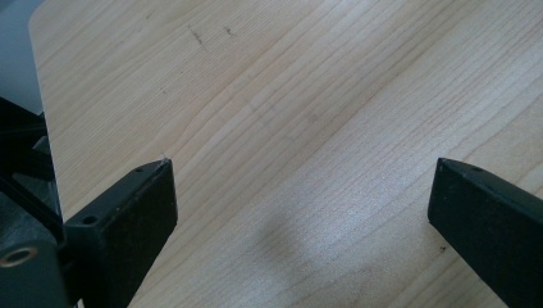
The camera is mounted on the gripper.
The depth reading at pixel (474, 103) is 126 millimeters.
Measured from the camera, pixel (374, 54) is 153 millimeters away.
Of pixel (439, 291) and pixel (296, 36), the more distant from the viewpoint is pixel (296, 36).
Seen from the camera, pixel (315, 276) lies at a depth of 125 millimeters.
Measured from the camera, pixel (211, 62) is 197 millimeters away.
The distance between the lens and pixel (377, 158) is 133 millimeters.
